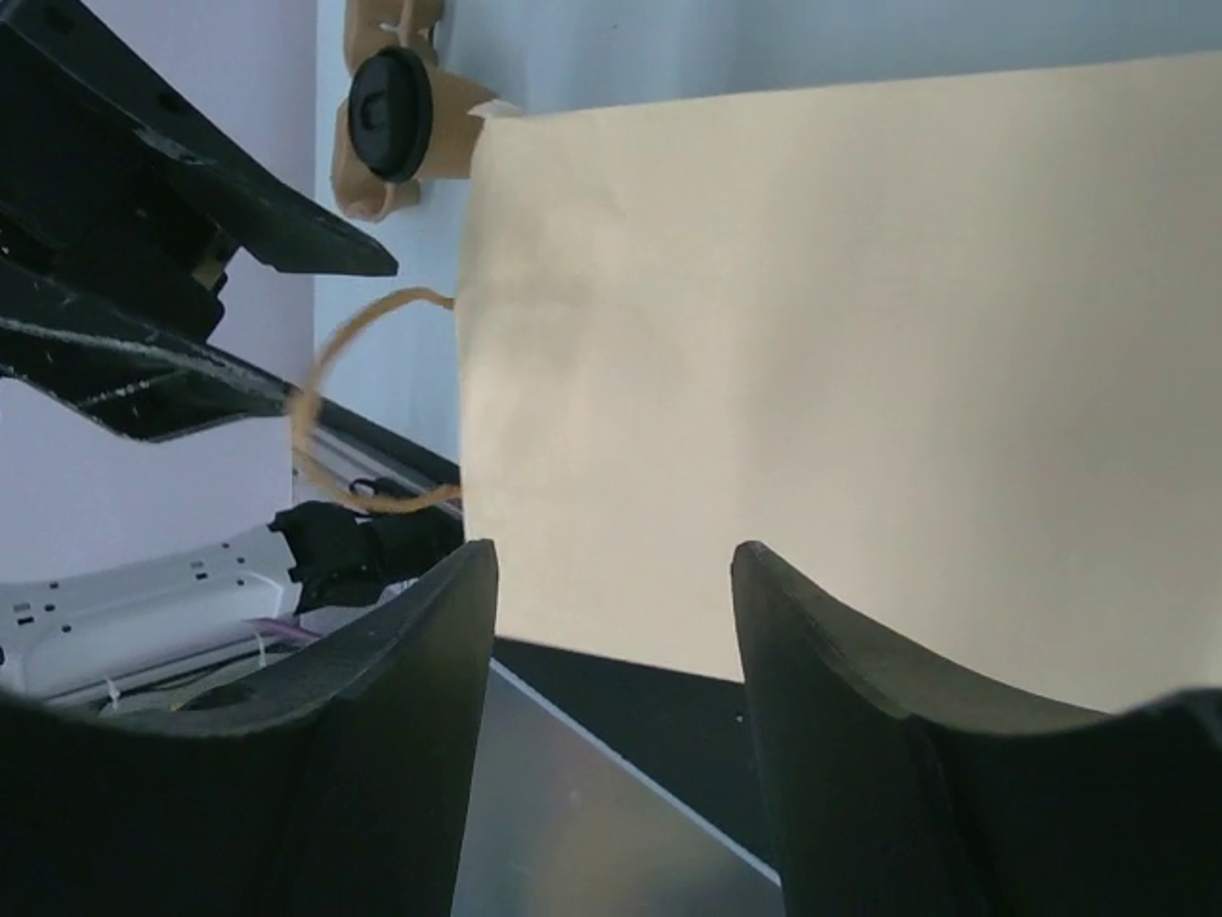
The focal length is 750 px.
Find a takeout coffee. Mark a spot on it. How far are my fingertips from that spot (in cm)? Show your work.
Where the fingertips would meet: pixel (613, 548), depth ≈ 14.9 cm
Takeout coffee: pixel (392, 109), depth ≈ 49.5 cm
Ahead = object depth - fingertip depth = 49.5 - 14.9 = 34.6 cm
Right of the fingertips ≈ -15.1 cm
Down from the fingertips ≈ -25.3 cm
Distance = √(ahead² + right² + down²) = √(34.6² + (-15.1)² + (-25.3)²) = 45.4 cm
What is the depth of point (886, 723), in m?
0.065
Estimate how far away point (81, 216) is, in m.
0.238
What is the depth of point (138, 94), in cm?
22.5
